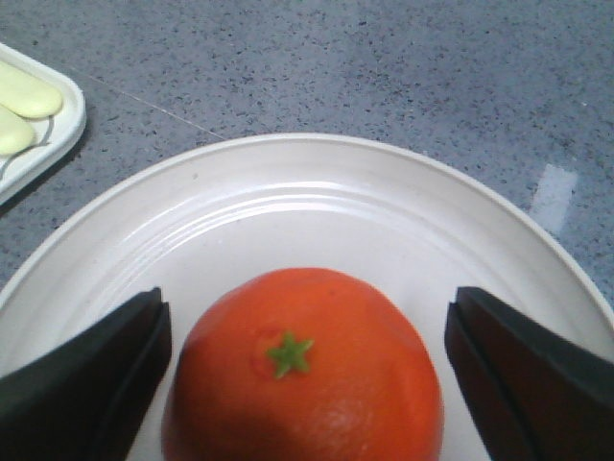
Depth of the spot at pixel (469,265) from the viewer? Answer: 0.184 m
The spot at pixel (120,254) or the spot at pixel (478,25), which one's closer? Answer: The spot at pixel (120,254)
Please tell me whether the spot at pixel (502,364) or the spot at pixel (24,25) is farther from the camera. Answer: The spot at pixel (24,25)
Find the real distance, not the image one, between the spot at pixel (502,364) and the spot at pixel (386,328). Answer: 0.032 m
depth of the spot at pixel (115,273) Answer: 0.175 m
